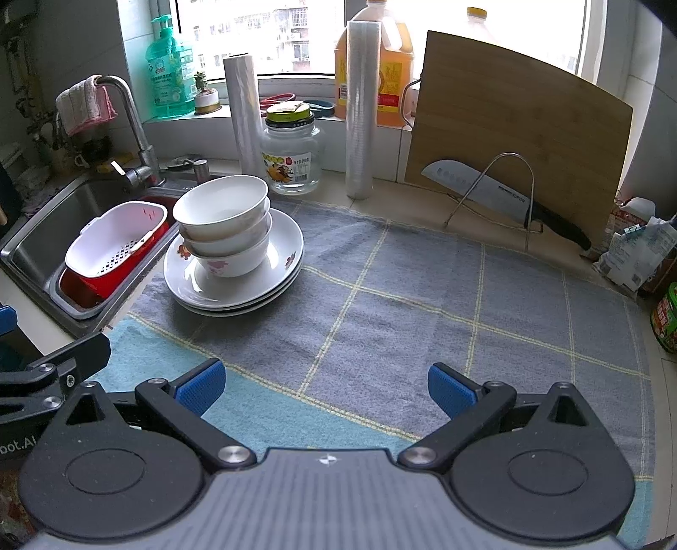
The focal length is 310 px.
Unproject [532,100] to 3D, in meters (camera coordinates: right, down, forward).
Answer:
(0.294, -0.274, 0.319)

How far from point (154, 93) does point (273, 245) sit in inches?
23.37

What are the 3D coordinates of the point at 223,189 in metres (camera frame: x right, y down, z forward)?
(-0.127, -0.122, 0.355)

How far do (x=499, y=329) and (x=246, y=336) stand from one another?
296 mm

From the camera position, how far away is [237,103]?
46.0cm

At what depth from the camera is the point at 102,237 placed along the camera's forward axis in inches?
20.49

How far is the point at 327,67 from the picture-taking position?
556 millimetres

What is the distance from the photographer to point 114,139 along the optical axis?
69.2 centimetres

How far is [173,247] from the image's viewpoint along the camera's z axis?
376 mm

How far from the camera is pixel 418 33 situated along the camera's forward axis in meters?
0.390

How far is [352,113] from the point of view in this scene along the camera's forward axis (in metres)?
0.417

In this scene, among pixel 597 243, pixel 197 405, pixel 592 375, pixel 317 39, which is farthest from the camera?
pixel 317 39

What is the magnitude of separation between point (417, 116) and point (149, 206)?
50.1 cm

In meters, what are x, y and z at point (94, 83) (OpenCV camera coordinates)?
(-0.454, -0.403, 0.381)

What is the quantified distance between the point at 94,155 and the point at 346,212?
2.582 feet

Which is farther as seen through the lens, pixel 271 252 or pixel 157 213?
pixel 157 213

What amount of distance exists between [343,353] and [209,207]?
0.229 meters

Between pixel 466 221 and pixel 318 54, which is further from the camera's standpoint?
pixel 318 54

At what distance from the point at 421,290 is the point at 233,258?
22.7 centimetres

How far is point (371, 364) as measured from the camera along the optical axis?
1.045ft

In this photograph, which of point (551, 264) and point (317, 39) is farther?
point (317, 39)

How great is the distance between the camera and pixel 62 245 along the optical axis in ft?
2.201

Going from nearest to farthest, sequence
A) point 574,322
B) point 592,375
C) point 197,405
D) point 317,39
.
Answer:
point 197,405
point 592,375
point 574,322
point 317,39
